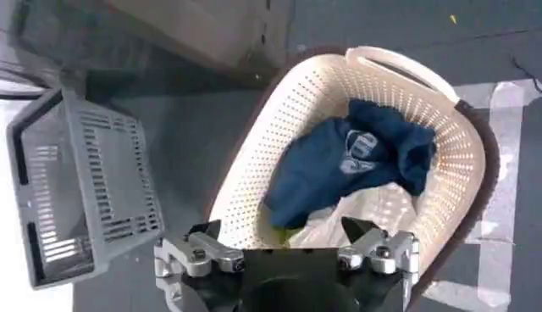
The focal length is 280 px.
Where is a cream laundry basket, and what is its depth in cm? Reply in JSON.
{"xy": [332, 78], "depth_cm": 38.2}
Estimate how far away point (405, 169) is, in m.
0.392
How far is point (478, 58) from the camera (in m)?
0.415
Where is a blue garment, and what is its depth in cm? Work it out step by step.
Location: (369, 149)
Endpoints: (275, 176), (434, 134)
Size in pixels = √((434 − 275)² + (176 − 134)²) = 164 px
Real size ≈ 23.7 cm
Depth = focal length × real size ÷ size in pixels = 280 × 23.7 ÷ 164 = 40.5 cm
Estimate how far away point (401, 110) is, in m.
0.382
